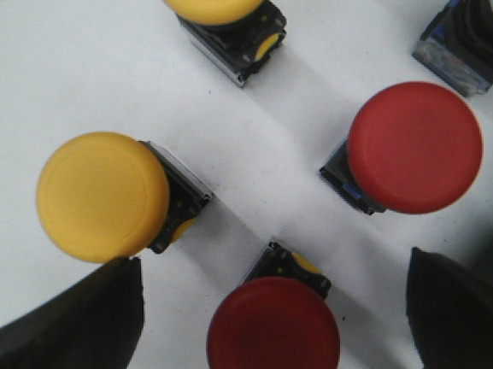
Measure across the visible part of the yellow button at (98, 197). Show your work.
True size ≈ 3.7 cm
Edge pixels: (37, 197), (168, 197)
Size in pixels = 168 - 37 = 131 px
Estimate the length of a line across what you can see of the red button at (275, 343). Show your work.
True size ≈ 3.8 cm
Edge pixels: (208, 343), (339, 343)
Size in pixels = 339 - 208 = 131 px
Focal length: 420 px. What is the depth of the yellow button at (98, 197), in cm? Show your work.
Depth = focal length * true size / size in pixels = 420 * 3.7 / 131 = 11.9 cm
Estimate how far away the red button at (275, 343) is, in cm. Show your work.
Depth = focal length * true size / size in pixels = 420 * 3.8 / 131 = 12.2 cm
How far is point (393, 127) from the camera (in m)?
0.120
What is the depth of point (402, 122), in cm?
12.0
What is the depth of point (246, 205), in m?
0.194
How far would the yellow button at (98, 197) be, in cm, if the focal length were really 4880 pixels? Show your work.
Depth = focal length * true size / size in pixels = 4880 * 3.7 / 131 = 137.8 cm
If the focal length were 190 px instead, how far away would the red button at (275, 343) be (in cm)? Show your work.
Depth = focal length * true size / size in pixels = 190 * 3.8 / 131 = 5.5 cm
